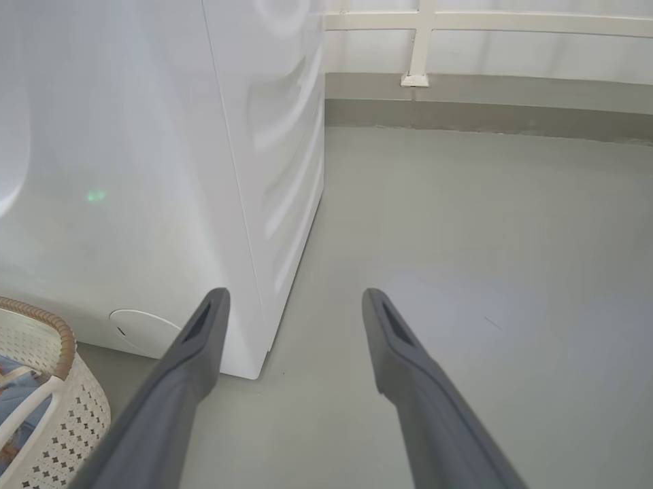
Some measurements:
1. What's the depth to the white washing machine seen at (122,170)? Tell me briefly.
The distance from the camera to the white washing machine seen at (122,170) is 185 millimetres.
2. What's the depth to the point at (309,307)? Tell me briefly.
The distance from the camera to the point at (309,307) is 471 millimetres.
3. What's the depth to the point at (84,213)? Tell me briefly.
The distance from the camera to the point at (84,213) is 217 millimetres.
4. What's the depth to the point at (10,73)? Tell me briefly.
The distance from the camera to the point at (10,73) is 168 millimetres.
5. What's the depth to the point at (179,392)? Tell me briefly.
The distance from the camera to the point at (179,392) is 66 millimetres.
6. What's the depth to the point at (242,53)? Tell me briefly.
The distance from the camera to the point at (242,53) is 217 millimetres.
